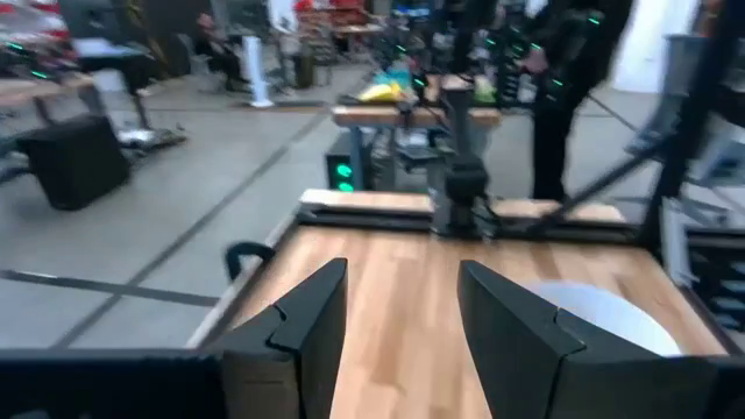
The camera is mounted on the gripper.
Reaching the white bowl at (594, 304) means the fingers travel 20.7 cm to the right, 15.7 cm down and 22.3 cm forward.
